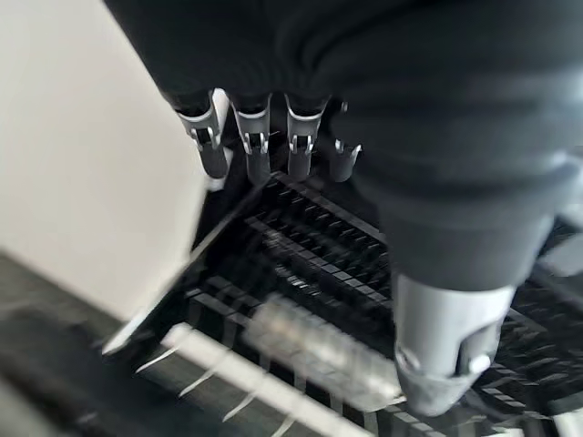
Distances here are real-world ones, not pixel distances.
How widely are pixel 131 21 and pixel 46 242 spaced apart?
28.06 inches

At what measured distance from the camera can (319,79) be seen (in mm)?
66

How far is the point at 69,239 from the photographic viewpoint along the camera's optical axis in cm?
54.6

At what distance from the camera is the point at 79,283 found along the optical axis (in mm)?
643

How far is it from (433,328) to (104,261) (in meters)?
0.615

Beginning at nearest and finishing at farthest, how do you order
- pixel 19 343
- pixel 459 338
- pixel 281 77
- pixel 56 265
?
pixel 281 77
pixel 459 338
pixel 19 343
pixel 56 265

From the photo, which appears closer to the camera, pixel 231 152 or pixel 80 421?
pixel 80 421

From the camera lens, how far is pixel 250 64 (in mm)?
69

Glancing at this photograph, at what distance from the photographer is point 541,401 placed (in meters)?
0.365

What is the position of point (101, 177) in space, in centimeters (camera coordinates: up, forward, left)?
(8.2, 41.0, 28.4)

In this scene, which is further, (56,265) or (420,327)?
(56,265)

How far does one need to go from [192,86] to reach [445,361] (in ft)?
0.437

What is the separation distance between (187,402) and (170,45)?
186 millimetres

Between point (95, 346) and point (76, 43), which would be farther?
point (76, 43)

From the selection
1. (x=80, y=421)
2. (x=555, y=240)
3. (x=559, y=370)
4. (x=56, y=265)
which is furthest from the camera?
(x=56, y=265)

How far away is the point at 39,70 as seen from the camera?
0.336m

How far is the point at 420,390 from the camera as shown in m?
0.126

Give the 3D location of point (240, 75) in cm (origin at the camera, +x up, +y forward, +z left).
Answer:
(4.1, 7.3, 1.5)

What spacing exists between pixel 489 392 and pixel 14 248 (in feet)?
3.227

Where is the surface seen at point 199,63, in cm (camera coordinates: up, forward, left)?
(4.3, 7.1, 2.4)

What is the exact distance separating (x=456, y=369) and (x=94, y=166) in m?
0.480

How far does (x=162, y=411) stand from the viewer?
164 millimetres

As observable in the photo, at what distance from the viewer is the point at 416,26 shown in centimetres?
4.4
